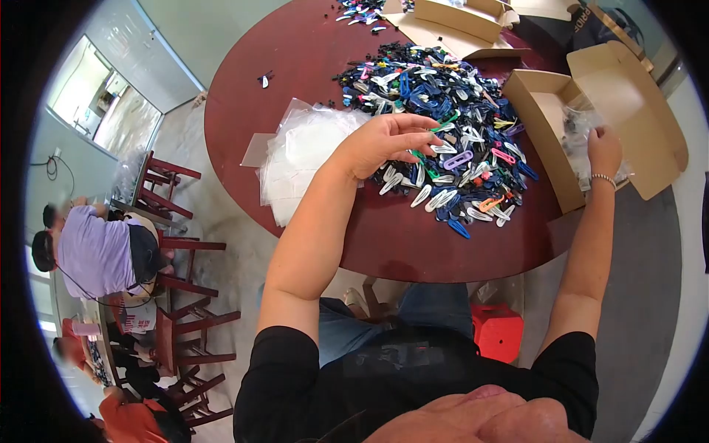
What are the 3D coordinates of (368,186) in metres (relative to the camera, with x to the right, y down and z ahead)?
(-0.009, -0.058, 0.374)

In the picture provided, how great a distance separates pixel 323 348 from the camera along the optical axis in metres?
0.501

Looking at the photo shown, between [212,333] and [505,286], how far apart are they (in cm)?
181.1

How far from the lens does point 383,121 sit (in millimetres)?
270

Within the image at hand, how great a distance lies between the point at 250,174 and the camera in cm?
38.8

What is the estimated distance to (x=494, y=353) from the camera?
817mm

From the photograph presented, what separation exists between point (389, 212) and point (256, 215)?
23.6cm

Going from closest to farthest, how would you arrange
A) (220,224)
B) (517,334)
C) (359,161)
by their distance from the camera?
(359,161) < (517,334) < (220,224)

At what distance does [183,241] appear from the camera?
1.016 meters

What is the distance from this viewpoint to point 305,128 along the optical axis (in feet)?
1.289

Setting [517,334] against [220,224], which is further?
[220,224]

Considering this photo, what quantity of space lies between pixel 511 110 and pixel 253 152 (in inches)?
22.08

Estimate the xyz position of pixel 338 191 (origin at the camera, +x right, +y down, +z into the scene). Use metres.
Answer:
(-0.046, -0.040, 0.288)

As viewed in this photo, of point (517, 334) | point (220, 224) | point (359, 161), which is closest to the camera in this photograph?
point (359, 161)

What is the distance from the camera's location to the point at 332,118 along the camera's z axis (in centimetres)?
39.5

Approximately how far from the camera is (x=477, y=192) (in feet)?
1.167

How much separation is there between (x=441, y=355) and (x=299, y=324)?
19.3 cm

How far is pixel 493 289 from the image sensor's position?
1105 millimetres

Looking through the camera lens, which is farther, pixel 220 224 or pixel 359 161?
pixel 220 224

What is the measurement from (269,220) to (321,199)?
14.1 cm

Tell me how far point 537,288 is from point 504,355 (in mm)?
382

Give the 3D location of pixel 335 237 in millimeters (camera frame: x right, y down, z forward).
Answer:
(-52, 21, 308)
